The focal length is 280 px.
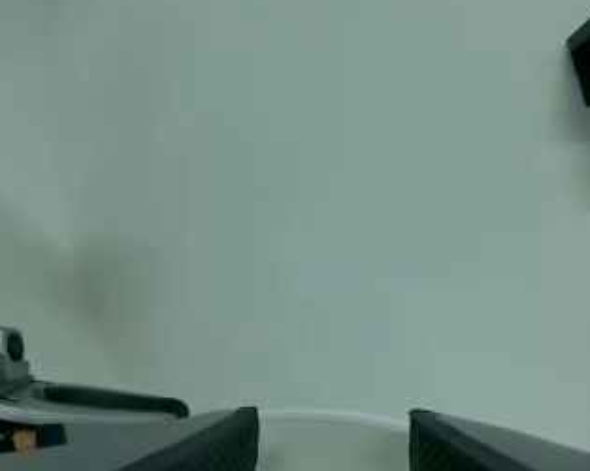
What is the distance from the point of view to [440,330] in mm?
360

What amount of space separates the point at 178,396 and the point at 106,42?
798mm

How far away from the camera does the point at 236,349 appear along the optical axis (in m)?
0.490

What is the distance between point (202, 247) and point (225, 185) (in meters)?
0.114

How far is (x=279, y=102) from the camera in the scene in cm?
40.3

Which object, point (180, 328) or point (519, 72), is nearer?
point (519, 72)

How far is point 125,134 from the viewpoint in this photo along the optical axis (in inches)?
20.45

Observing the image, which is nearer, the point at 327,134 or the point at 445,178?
the point at 445,178

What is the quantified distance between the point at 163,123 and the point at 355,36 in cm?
34.6

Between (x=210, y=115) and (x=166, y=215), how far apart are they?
19.0 centimetres

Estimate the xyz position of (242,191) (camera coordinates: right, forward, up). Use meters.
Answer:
(-0.082, 0.442, 0.069)

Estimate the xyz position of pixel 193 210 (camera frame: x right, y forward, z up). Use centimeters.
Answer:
(-17.3, 48.0, 4.4)

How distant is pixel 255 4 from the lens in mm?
396

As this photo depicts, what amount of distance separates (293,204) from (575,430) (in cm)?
62.5

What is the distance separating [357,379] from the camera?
415 mm

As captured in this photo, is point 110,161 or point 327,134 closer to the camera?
point 327,134

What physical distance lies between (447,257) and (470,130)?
0.169 meters

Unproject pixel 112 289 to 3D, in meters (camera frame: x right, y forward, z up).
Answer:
(-0.418, 0.595, -0.113)

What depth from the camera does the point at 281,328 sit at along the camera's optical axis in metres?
0.450

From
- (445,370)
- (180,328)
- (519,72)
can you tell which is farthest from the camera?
(180,328)

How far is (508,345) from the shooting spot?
1.065ft

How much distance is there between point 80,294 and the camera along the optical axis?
25.43 inches

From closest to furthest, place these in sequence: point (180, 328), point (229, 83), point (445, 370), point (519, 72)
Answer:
point (519, 72), point (445, 370), point (229, 83), point (180, 328)
